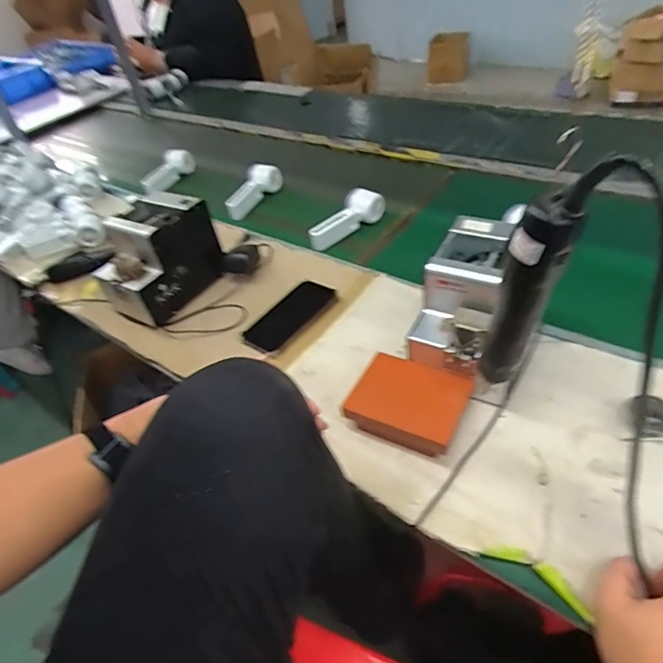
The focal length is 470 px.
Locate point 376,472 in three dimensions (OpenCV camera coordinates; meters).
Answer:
(0.051, 0.159, 0.532)

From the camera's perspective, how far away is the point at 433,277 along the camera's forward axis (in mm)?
574

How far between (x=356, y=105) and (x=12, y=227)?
1083 mm

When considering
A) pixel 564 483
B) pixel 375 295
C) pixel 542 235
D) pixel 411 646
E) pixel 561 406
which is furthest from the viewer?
pixel 411 646

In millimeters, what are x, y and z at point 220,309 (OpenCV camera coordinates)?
(-195, -38, 831)

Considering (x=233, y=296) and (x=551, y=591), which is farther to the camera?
(x=233, y=296)

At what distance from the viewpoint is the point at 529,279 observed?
0.321 metres

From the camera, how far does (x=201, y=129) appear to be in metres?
1.706

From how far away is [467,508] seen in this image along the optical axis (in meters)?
0.488

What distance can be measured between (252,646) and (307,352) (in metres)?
0.395

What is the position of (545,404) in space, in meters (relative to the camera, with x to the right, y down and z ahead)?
(0.260, 0.088, 0.576)

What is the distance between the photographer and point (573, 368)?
1.988 feet

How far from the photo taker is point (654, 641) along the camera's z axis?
357mm

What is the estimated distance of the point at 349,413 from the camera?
564 mm

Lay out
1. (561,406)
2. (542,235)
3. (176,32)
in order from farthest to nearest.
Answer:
1. (176,32)
2. (561,406)
3. (542,235)

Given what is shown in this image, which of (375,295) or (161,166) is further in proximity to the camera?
(161,166)

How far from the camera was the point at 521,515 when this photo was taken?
0.479 meters

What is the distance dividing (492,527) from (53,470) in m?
0.422

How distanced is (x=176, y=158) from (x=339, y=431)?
1039 mm

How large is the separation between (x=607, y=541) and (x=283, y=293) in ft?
1.859

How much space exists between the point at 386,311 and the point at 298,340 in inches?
5.56

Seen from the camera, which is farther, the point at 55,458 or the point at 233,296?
the point at 233,296

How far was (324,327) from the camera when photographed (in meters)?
0.738
